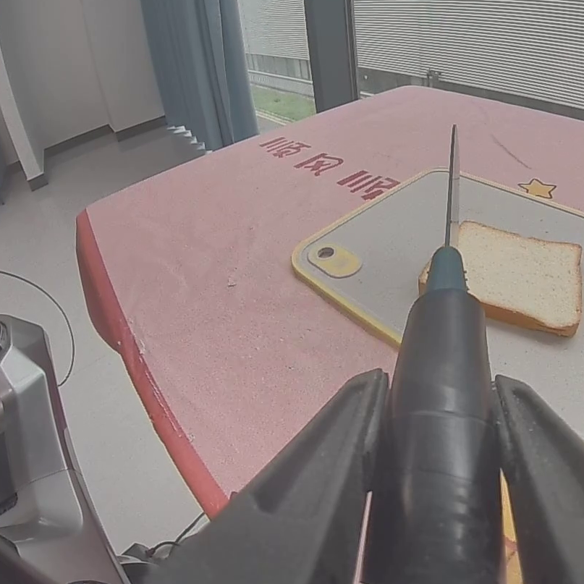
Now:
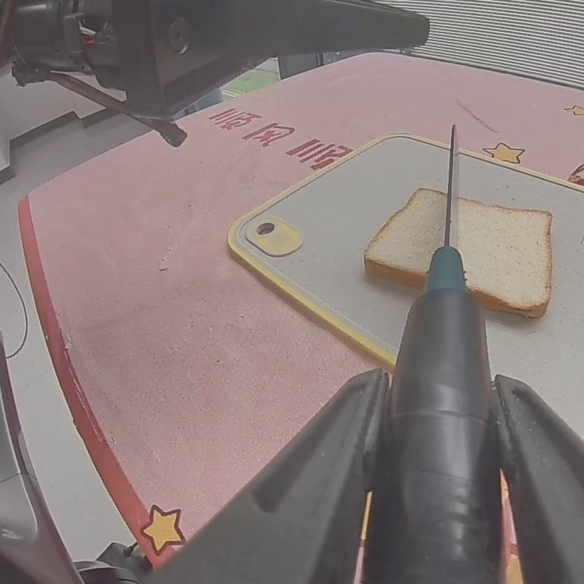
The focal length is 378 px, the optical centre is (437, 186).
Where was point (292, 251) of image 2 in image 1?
[351, 273]
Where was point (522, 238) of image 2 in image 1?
[556, 267]
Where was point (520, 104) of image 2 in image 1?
[551, 141]
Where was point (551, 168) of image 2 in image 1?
[581, 204]
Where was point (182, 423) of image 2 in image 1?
[259, 421]
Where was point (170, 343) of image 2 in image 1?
[243, 351]
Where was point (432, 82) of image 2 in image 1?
[468, 118]
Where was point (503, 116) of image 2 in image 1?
[535, 153]
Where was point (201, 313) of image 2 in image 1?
[271, 326]
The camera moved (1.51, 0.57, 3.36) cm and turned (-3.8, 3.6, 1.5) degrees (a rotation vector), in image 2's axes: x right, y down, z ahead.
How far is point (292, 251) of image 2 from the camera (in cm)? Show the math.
In image 1: (351, 273)
Lens distortion: too large to triangulate
Depth ≈ 22.6 cm
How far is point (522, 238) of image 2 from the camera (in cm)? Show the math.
In image 1: (556, 267)
Lens distortion: small
Corrected for the turn = (556, 267) rotated by (3.8, -3.6, -1.5) degrees = (531, 237)
Shift in x = 531 - 522 = 9 px, too small to triangulate
Depth ≈ 22.1 cm
